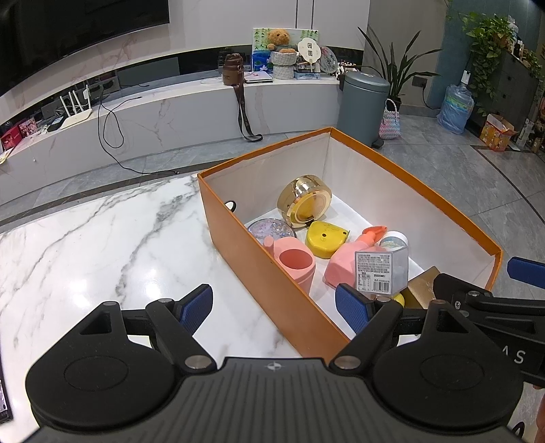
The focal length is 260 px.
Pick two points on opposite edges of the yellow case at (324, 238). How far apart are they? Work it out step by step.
Real size ≈ 5.0 cm
Opposite edges: (318, 257), (331, 223)
Size in the image = √((331 - 318)² + (257 - 223)²) = 36 px
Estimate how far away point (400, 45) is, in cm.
126.3
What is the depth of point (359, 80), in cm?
104.2
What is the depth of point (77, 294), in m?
0.270
